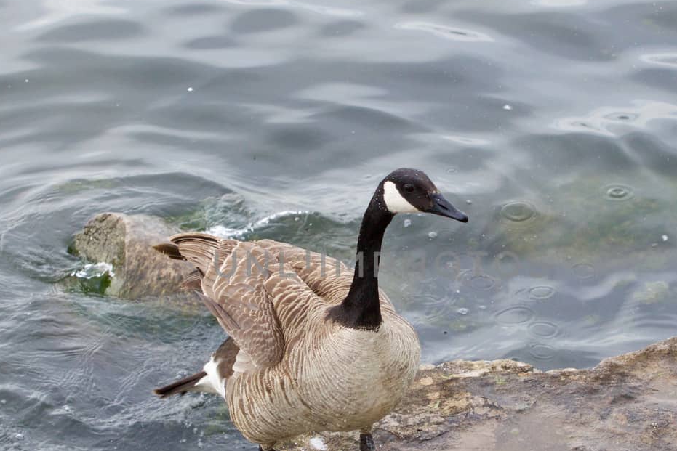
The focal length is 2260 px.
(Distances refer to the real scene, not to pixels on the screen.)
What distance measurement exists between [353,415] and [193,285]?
2.44 metres

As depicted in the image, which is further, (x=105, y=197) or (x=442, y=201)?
(x=105, y=197)

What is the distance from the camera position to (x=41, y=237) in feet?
63.1

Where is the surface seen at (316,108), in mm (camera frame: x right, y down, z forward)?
(-217, -1168, 22560)

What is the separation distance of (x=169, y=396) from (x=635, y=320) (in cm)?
438

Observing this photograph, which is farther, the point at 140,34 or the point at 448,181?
the point at 140,34

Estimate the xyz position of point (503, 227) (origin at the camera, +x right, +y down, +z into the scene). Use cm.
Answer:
(140, 2, 1918)

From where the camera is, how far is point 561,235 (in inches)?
744

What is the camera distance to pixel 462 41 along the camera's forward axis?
24202 mm

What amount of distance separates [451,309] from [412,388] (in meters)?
4.41

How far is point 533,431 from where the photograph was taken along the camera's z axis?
39.2 ft

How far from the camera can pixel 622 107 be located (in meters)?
22.0

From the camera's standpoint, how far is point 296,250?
12.7 meters

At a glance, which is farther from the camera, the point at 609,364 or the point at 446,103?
the point at 446,103

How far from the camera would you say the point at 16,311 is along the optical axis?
17304mm

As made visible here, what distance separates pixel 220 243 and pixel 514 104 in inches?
398

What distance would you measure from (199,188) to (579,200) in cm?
344

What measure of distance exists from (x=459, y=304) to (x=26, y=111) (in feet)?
23.7

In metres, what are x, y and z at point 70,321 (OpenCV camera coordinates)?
(-2.02, 0.72, 17.03)

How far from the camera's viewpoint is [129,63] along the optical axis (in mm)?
24293

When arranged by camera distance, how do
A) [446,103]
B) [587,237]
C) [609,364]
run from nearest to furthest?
[609,364] < [587,237] < [446,103]

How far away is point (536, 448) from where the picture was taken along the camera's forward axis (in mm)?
11678

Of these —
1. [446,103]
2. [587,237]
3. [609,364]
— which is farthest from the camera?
[446,103]
